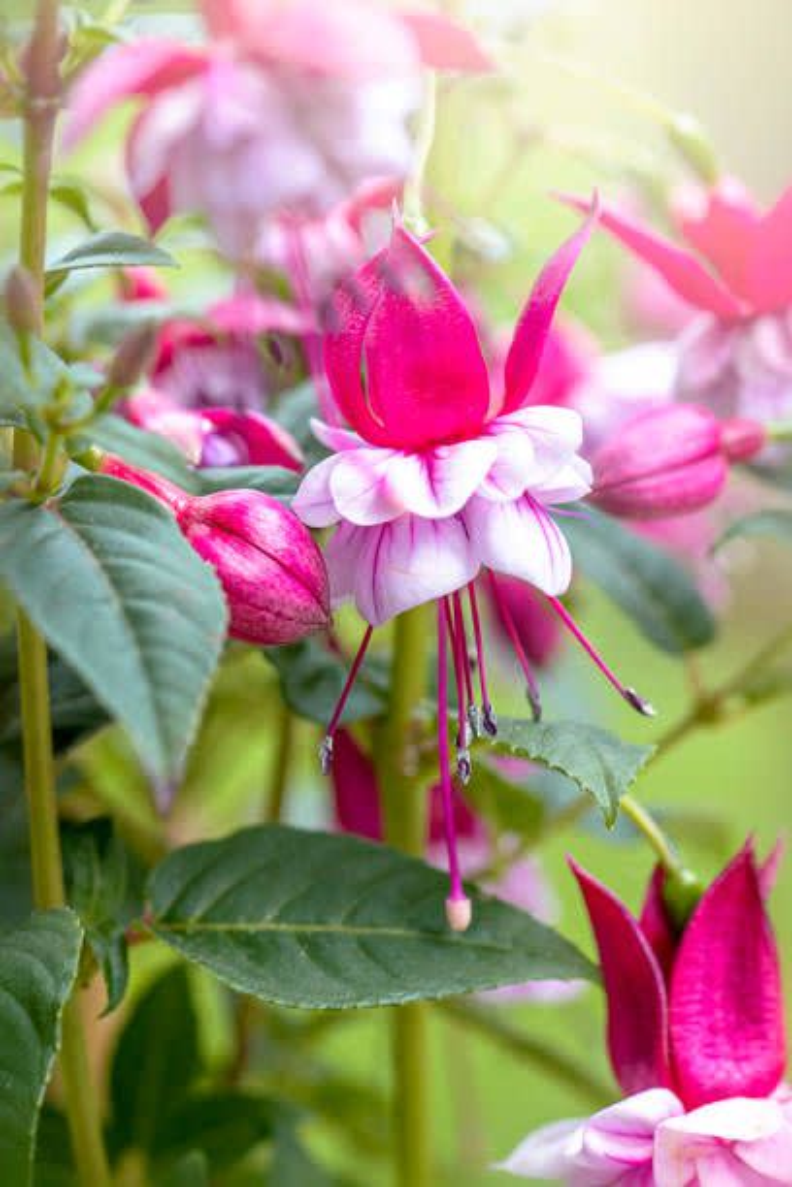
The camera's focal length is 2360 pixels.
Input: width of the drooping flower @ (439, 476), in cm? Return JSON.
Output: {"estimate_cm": 3.1}
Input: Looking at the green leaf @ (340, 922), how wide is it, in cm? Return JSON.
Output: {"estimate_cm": 2.1}
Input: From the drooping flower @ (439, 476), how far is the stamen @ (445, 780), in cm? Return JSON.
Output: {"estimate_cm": 3.7}
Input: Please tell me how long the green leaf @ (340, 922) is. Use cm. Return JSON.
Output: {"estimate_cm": 5.4}
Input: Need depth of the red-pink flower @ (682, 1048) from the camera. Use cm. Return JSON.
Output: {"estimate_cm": 28.0}
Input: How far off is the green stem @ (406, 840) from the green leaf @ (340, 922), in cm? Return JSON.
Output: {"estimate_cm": 4.1}
